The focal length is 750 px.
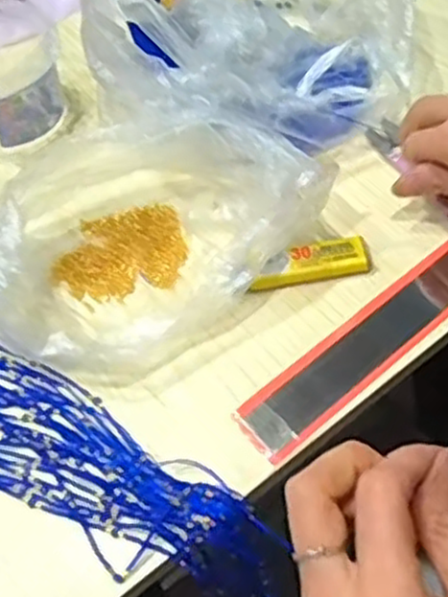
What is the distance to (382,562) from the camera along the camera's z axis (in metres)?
0.25

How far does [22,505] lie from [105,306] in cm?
11.2

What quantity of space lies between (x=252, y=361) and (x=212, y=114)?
0.464 ft

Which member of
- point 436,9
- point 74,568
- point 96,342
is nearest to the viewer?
point 74,568

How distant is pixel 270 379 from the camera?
393 millimetres

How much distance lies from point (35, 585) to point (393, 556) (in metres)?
0.17

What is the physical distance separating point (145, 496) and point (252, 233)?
13.6 cm

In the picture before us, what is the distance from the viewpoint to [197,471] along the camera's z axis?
0.36 meters

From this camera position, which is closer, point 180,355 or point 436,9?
point 180,355

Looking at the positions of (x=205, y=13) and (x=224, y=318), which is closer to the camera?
(x=224, y=318)

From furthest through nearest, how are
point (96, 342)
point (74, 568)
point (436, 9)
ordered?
1. point (436, 9)
2. point (96, 342)
3. point (74, 568)

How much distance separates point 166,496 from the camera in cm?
36.0

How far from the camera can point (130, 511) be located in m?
0.36

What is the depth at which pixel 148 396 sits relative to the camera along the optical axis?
1.293ft

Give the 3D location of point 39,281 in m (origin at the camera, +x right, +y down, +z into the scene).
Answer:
(-0.104, -0.011, 0.435)

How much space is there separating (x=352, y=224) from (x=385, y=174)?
0.153ft

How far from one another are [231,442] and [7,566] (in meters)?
0.11

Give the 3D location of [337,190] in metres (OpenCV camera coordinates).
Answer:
(0.070, -0.067, 0.458)

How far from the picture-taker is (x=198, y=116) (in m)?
0.42

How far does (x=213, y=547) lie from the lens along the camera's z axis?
351 millimetres

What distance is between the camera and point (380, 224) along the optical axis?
0.44m

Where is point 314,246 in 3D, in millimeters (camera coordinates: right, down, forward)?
(51, -30, 424)
